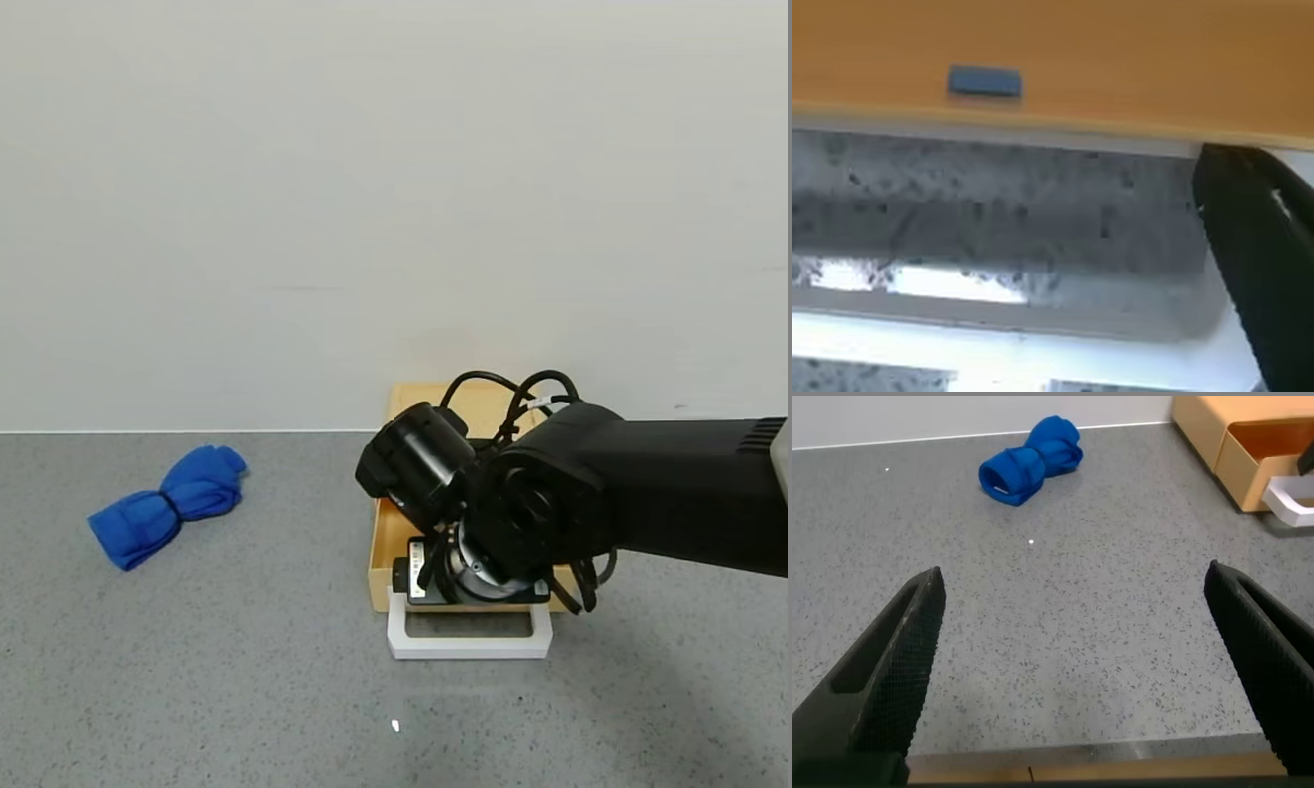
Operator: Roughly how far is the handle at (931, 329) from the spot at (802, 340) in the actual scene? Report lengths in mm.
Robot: approximately 34 mm
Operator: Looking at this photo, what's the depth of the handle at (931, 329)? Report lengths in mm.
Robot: approximately 183 mm
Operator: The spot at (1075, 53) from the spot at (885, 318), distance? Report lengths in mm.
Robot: approximately 82 mm
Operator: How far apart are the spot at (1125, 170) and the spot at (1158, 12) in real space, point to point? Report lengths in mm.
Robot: approximately 40 mm
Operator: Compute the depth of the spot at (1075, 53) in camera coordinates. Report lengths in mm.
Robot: approximately 179 mm
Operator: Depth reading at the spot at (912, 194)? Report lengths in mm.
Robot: approximately 185 mm
